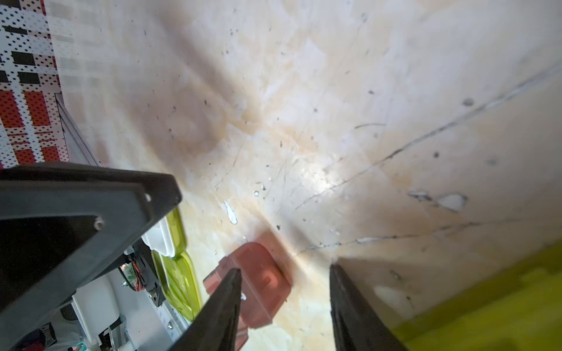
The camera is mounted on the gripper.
A straight line from the brown pillbox at (x=258, y=274) to the spot at (x=89, y=116) would be 34.1 cm long.
The distance from the camera to the brown pillbox at (x=258, y=274) comes out to 11.0 cm.
When the spot at (x=137, y=260) and the spot at (x=383, y=117) are compared by distance to the camera, the closer is the spot at (x=383, y=117).
